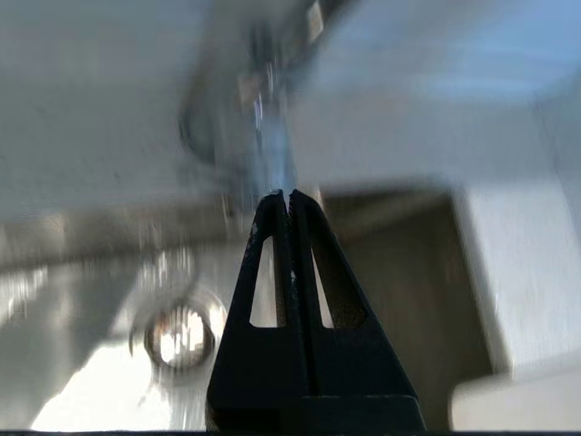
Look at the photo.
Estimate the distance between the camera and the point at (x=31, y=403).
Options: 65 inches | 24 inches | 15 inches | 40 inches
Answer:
15 inches
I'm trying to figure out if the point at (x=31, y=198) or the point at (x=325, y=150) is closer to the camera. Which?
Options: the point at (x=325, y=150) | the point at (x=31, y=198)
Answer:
the point at (x=31, y=198)
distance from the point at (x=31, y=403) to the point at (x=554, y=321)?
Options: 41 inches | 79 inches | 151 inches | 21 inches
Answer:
21 inches
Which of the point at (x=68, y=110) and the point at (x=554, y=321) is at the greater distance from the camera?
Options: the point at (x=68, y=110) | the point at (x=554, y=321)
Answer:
the point at (x=554, y=321)
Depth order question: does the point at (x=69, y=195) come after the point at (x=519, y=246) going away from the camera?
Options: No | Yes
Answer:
No
